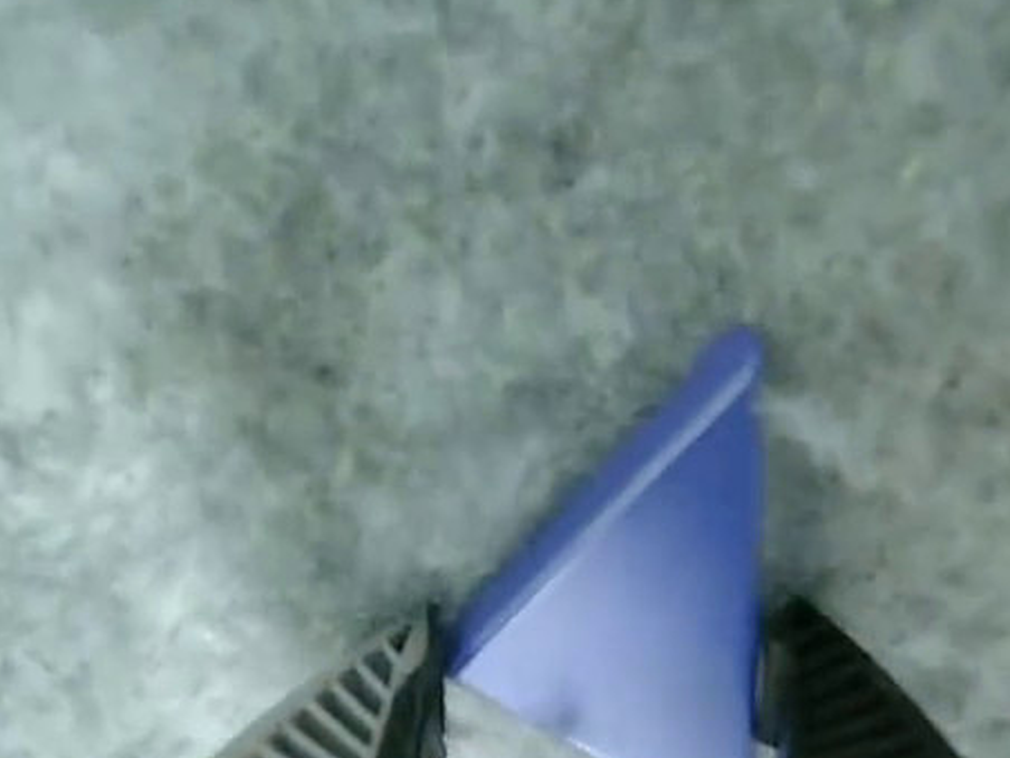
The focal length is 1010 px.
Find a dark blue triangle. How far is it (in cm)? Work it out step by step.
Position in the image: (655, 598)
Edge pixels: (498, 571), (761, 582)
Span in the image = √((761 − 498)² + (582 − 571)²) = 263 px
Actual span ≈ 2.9 cm
Depth = focal length × actual span / span in the image = 1010 × 2.9 / 263 = 11.1 cm
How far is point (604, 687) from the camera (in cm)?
11.7
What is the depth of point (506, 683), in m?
0.116
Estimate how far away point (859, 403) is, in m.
0.106
